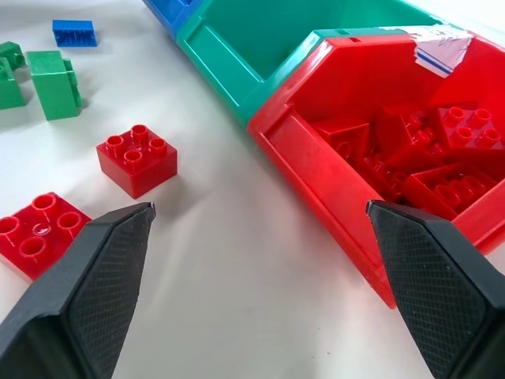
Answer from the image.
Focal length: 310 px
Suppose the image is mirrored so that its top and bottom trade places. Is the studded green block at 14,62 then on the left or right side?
left
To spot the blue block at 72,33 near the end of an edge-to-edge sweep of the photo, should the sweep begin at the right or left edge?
right
